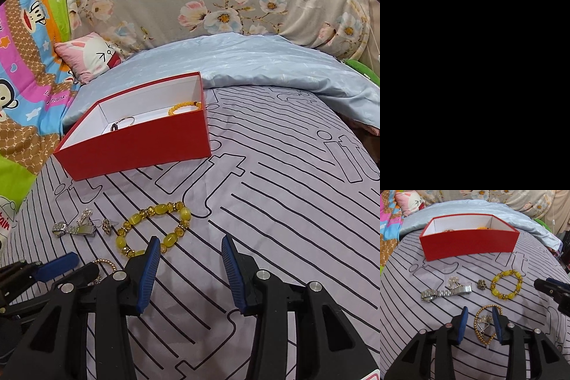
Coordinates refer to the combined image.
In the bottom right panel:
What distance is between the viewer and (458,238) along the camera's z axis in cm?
16.1

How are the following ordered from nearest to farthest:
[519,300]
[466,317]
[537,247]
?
[466,317]
[519,300]
[537,247]

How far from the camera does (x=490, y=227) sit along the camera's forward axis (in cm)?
31.1

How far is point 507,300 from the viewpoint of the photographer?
149 mm

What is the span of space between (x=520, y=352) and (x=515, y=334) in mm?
20

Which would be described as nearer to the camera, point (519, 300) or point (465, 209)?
point (519, 300)

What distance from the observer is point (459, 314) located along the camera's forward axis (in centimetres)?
13.1

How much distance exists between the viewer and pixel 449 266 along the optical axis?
7.16 inches

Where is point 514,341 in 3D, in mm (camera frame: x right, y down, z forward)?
(30, 43, 54)

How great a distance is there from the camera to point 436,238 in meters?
0.15

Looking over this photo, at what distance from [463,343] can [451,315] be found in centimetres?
4.6

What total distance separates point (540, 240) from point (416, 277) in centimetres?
65.7

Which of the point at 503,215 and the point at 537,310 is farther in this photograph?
the point at 503,215

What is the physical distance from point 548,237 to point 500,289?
627 mm

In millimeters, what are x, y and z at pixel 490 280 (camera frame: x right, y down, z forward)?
(29, -8, 169)

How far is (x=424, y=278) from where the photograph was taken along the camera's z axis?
160mm

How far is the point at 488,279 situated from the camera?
6.72 inches
